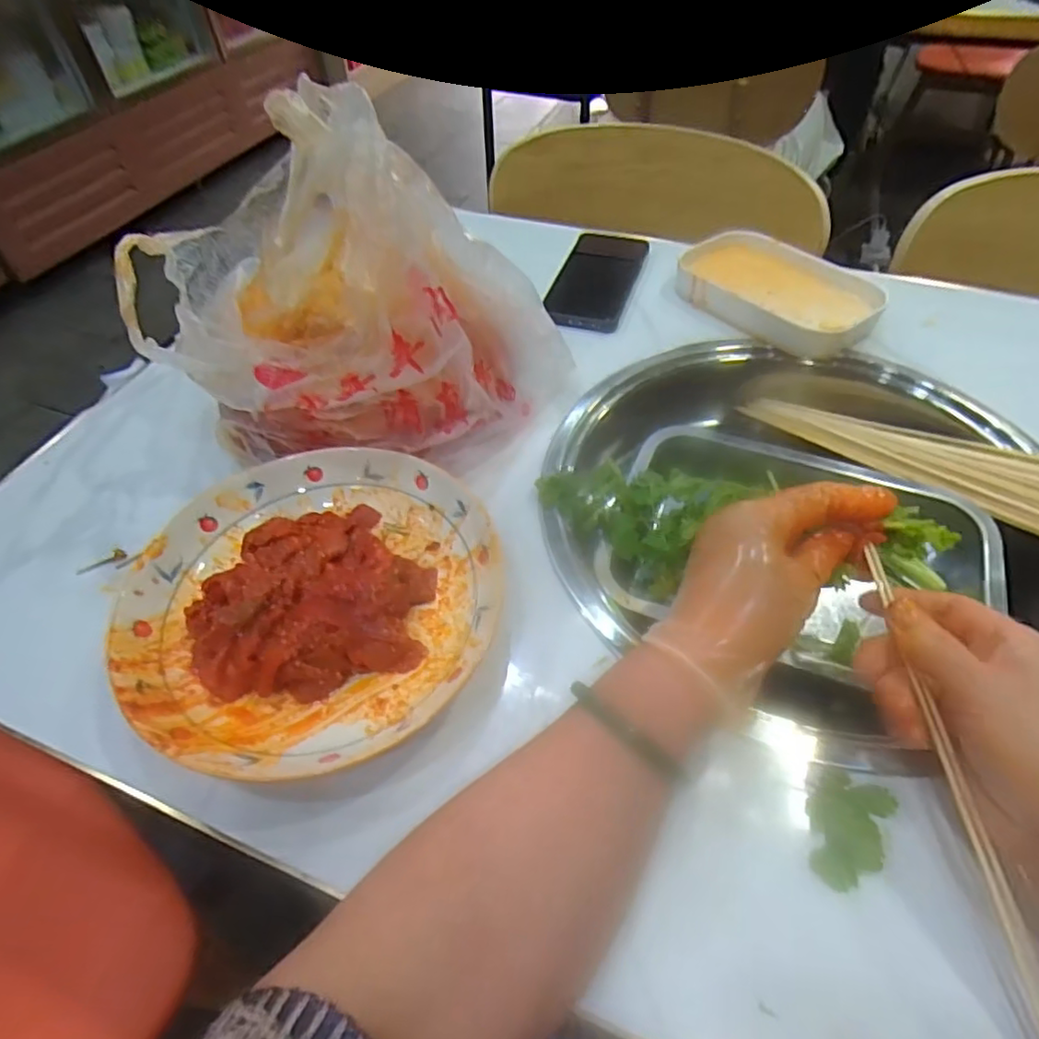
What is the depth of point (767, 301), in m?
0.594
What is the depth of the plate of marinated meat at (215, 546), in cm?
39.1
